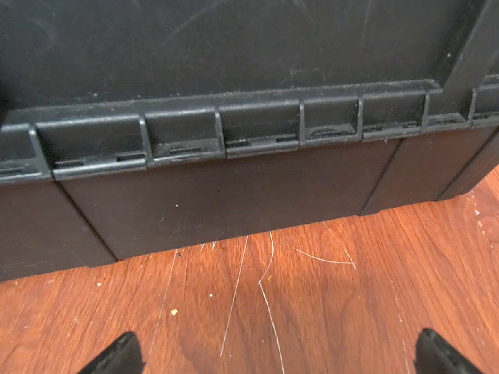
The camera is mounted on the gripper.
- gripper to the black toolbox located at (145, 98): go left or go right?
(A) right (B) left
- B
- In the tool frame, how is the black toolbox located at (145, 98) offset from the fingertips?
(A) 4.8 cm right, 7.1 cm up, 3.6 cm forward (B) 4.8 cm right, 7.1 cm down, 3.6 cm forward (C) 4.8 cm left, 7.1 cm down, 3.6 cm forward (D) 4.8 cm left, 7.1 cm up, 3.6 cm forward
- D
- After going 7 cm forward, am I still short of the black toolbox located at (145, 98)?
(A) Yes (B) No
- B
